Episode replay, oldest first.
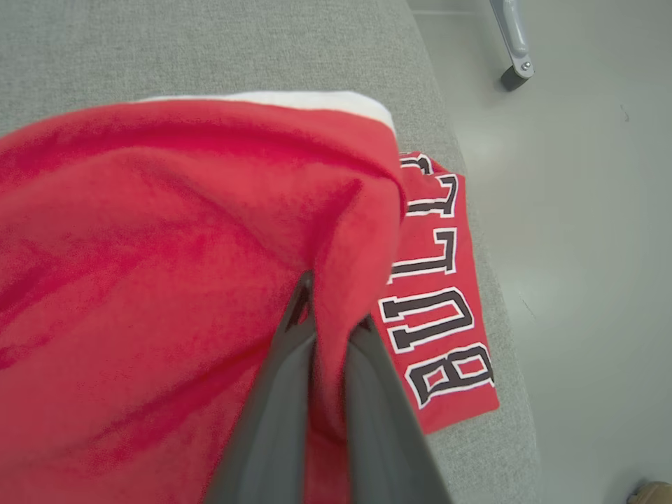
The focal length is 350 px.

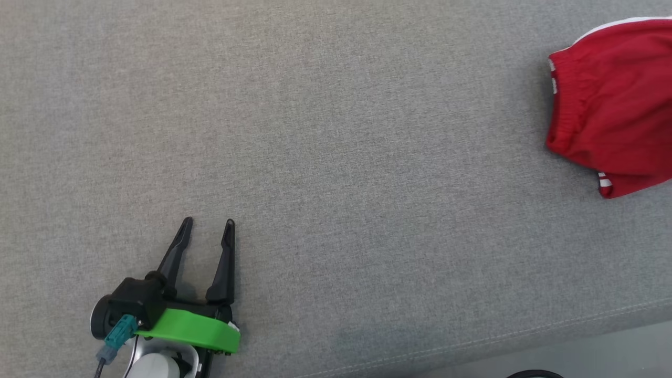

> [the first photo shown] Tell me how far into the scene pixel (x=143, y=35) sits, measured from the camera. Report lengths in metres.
Approx. 0.19 m
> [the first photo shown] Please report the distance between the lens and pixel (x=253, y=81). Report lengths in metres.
Approx. 0.20 m
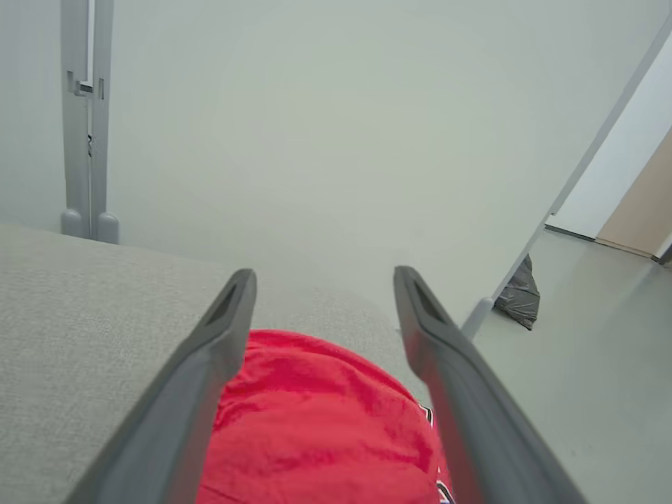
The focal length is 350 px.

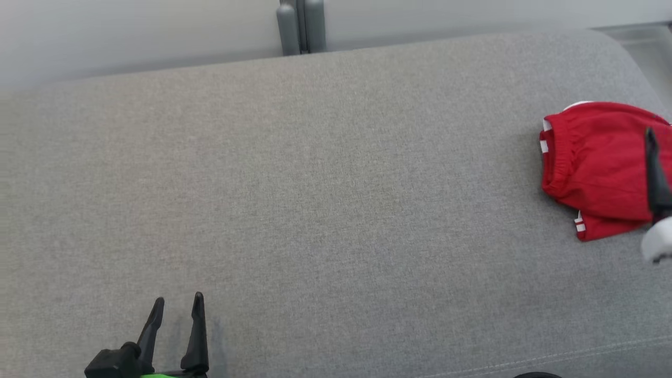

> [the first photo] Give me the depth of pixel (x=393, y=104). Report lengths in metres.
Approx. 0.23 m
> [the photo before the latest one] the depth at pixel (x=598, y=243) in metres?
Approx. 3.04 m
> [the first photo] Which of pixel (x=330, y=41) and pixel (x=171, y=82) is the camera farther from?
Pixel (x=330, y=41)
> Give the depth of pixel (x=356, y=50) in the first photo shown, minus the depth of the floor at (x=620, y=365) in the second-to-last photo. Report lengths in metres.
-1.19 m
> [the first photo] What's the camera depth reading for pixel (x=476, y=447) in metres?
Approx. 0.20 m
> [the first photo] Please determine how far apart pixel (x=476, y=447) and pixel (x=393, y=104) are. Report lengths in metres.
Approx. 0.22 m
